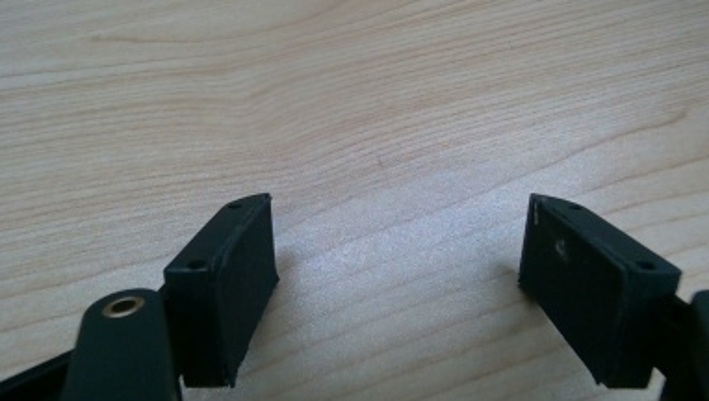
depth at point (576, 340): 2.9 in
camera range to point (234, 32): 6.1 in
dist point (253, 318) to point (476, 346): 2.1 in
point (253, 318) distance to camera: 3.2 in
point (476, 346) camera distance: 3.9 in
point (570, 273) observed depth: 3.0 in
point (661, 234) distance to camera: 4.4 in
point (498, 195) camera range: 4.7 in
